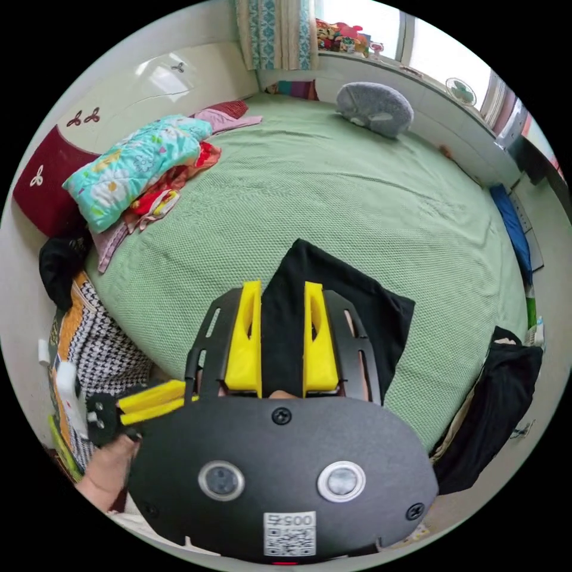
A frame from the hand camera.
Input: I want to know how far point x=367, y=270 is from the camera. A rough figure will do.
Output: approx. 350 millimetres
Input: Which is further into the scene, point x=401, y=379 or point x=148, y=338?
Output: point x=148, y=338
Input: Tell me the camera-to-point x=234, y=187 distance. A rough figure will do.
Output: approx. 430 millimetres
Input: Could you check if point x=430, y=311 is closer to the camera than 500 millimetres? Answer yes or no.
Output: yes
